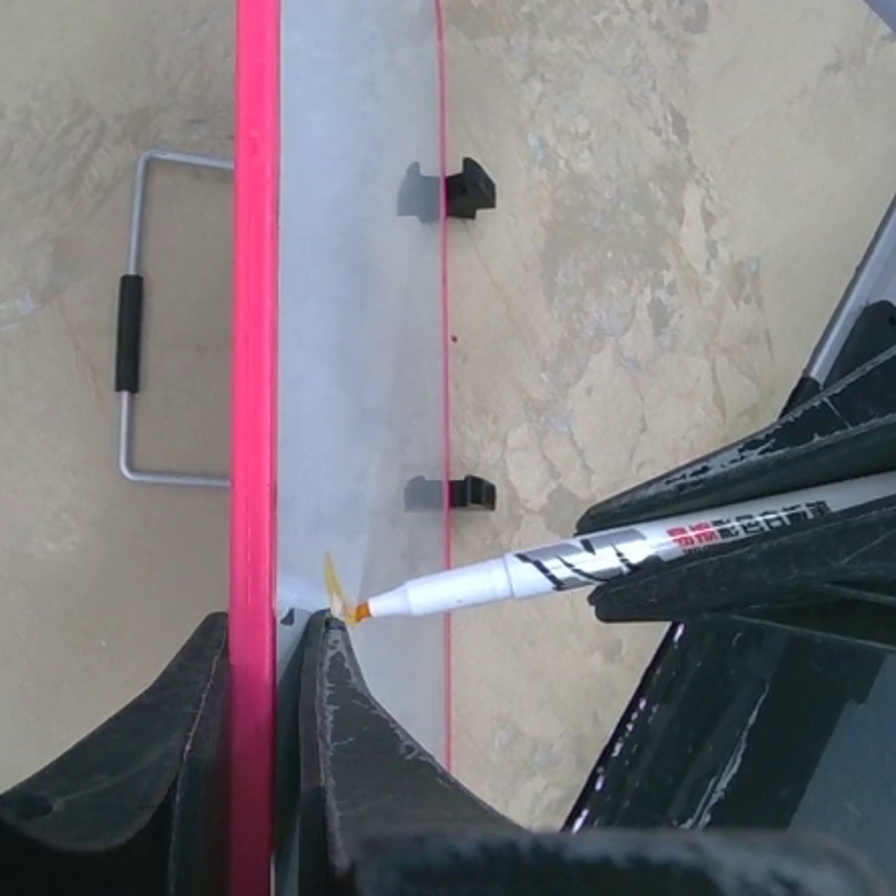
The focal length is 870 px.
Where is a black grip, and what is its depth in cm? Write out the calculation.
Position in the image: (132, 293)
Edge pixels: (127, 390), (131, 275)
Span in pixels = √((131 - 127)² + (390 - 275)²) = 115 px
Actual span ≈ 5.2 cm
Distance = focal length × actual span / span in pixels = 870 × 5.2 / 115 = 39.3 cm
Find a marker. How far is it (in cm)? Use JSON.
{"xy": [588, 560], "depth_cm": 17.2}
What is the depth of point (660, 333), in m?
0.475
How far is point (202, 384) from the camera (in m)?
0.396
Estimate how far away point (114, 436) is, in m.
0.383
